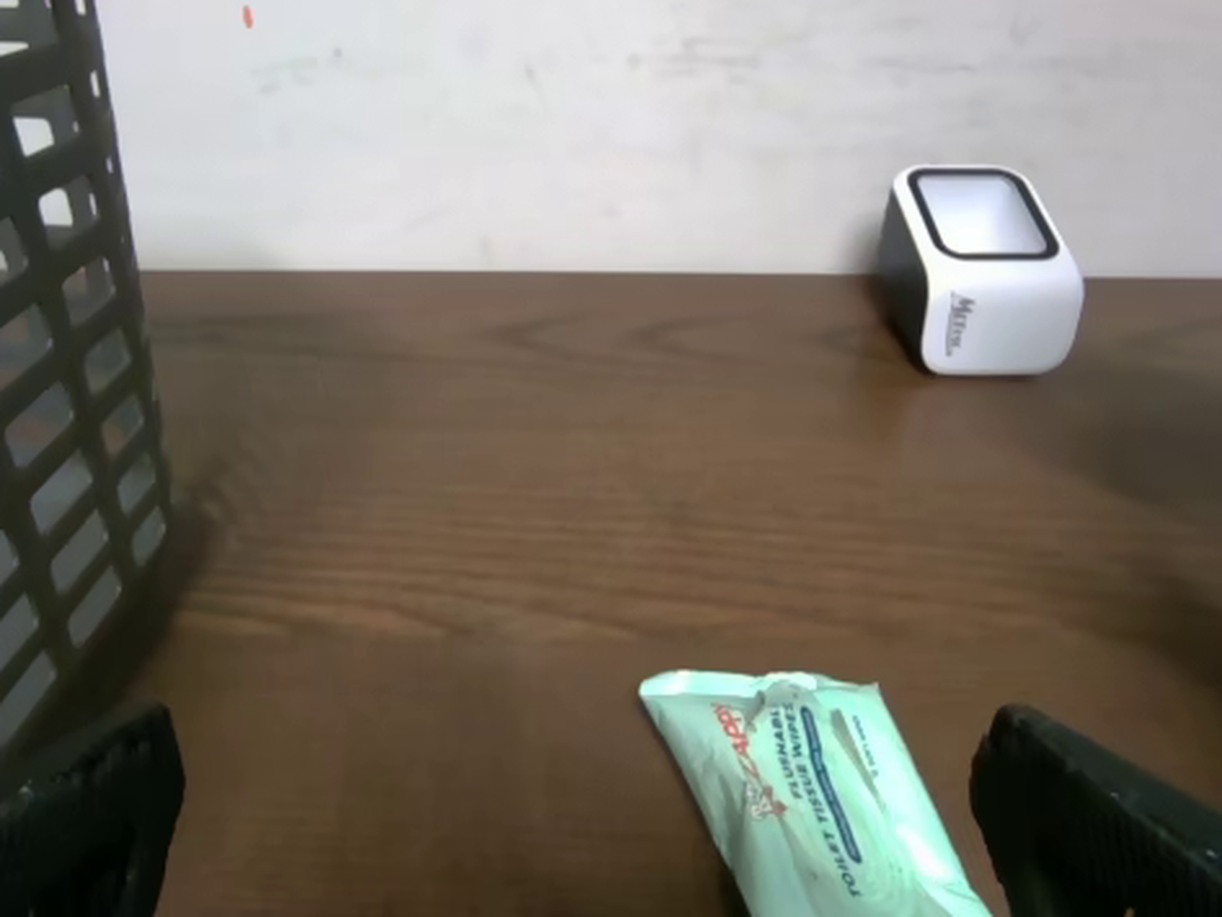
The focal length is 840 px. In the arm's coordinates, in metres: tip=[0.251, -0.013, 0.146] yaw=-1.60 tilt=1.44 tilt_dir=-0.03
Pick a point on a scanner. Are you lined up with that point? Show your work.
Scanner: pixel (983, 269)
Spot straight below the gripper: below the picture
Gap right in the picture ≈ 0.219 m
Gap up in the picture ≈ 0.369 m
Picture right, in the arm's axes = (cos(yaw), sin(yaw)) = (cos(-1.60), sin(-1.60)) = (-0.029, -1.000)
Picture up, in the arm's axes = (-sin(yaw), cos(yaw)) = (1.000, -0.029)
Move = gap right * picture right + gap up * picture up = 0.219 * (-0.029, -1.000) + 0.369 * (1.000, -0.029) = (0.363, -0.230) m
Goal = tip + move = (0.251, -0.013) + (0.363, -0.230) = (0.614, -0.243) m
Distance to move = sqrt(0.363^2 + (-0.230)^2) = 0.430 m
Lined up (within 0.02 m)? 0.430 >= 0.02, so no
